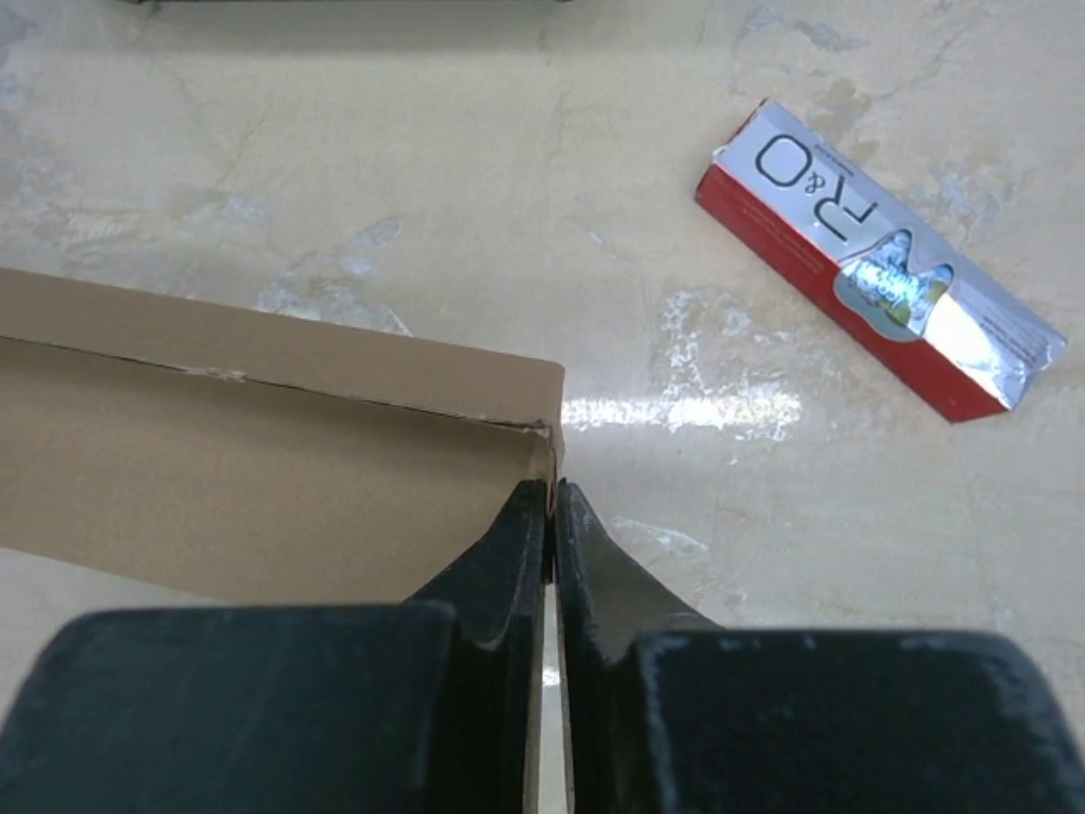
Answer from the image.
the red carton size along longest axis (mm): 183
